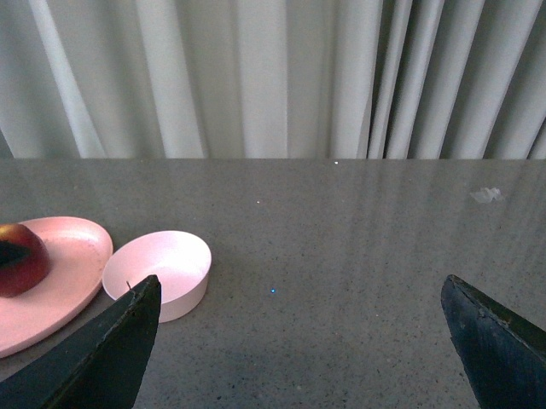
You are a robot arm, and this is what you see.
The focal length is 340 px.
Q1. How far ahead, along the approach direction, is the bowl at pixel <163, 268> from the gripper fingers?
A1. 259 mm in the pointing direction.

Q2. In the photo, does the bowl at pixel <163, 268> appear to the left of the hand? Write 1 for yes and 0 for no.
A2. 1

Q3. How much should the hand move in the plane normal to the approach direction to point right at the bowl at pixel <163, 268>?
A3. The gripper should go 149 mm to the left and 213 mm down.

